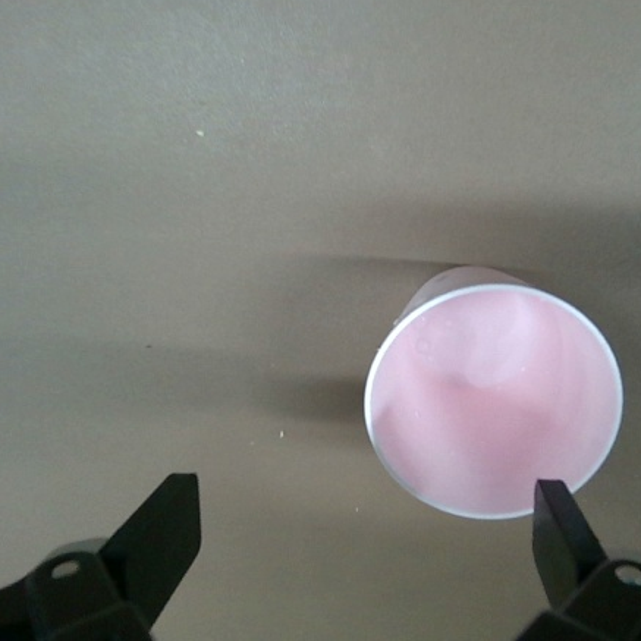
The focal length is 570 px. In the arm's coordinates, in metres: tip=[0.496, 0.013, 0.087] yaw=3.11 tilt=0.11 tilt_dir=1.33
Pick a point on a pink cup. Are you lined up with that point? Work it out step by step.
Pink cup: at (495, 393)
Where the gripper would land: (385, 389)
Error right in the image ≈ 0.048 m
Error up in the image ≈ 0.003 m
Image right, in the arm's axes = (cos(yaw), sin(yaw)) = (cos(3.11), sin(3.11)) = (-1.000, 0.032)
Image up, in the arm's axes = (-sin(yaw), cos(yaw)) = (-0.032, -1.000)
Move = error right × image right + error up × image up = 0.048 × (-1.000, 0.032) + 0.003 × (-0.032, -1.000) = (-0.048, -0.001) m
Goal = tip + move = (0.496, 0.013) + (-0.048, -0.001) = (0.448, 0.012) m
Length of the move = √((-0.048)² + (-0.001)²) = 0.048 m
Lined up (within 0.02 m)? 0.048 ≥ 0.02, so no
